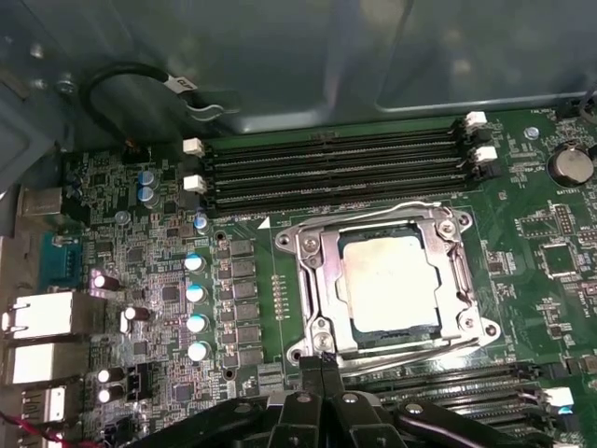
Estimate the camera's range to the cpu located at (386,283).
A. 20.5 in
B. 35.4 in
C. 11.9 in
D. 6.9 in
D
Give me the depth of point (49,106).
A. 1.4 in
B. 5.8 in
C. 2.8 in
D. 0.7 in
B
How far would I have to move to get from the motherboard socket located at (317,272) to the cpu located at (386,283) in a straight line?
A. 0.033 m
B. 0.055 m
A
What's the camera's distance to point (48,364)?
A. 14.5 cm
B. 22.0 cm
A
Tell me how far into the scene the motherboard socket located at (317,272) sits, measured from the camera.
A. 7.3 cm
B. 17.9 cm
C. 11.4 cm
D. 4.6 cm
B
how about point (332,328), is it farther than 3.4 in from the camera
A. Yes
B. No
A
